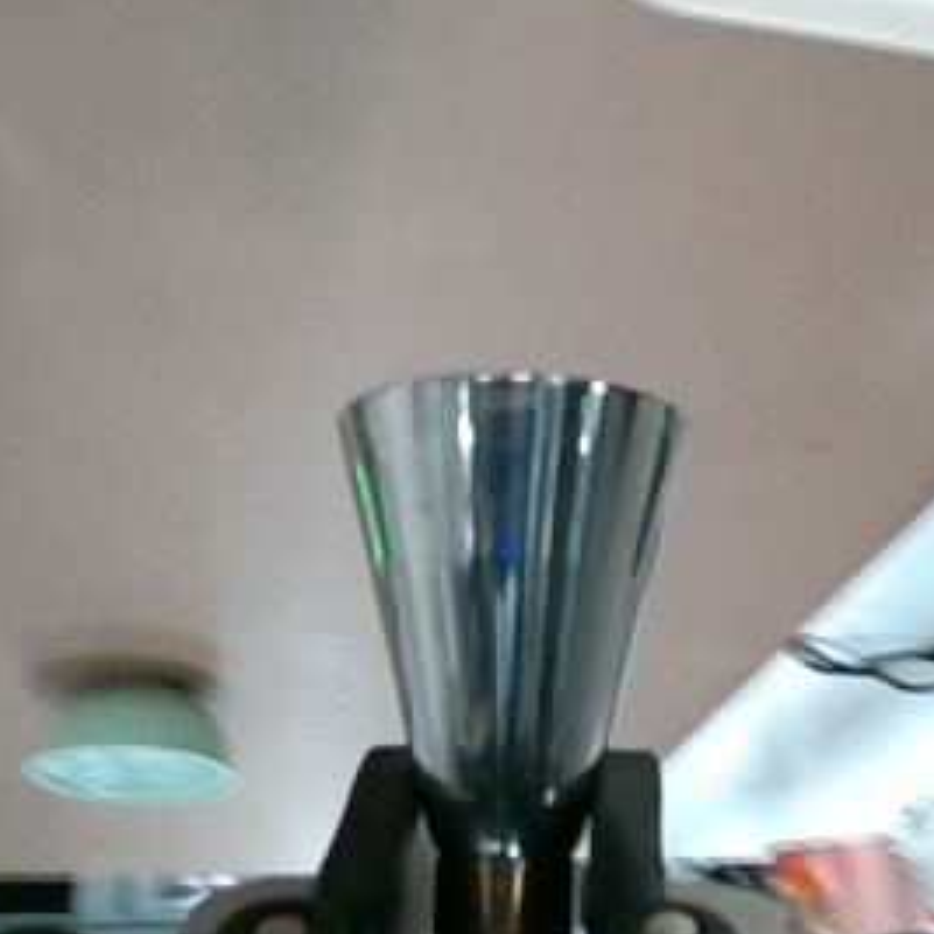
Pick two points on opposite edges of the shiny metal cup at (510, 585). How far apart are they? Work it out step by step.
Actual size ≈ 4.9 cm
Edges: (510, 376), (510, 855)
Size in the image = 855 − 376 = 479 px
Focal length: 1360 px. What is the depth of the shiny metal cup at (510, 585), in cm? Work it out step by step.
Distance from the camera = focal length × actual size ÷ size in the image = 1360 × 4.9 ÷ 479 = 13.9 cm
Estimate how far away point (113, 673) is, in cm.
91.1
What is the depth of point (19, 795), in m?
1.16
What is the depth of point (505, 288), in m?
0.55
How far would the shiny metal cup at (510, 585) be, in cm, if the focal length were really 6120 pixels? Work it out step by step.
Distance from the camera = focal length × actual size ÷ size in the image = 6120 × 4.9 ÷ 479 = 62.6 cm
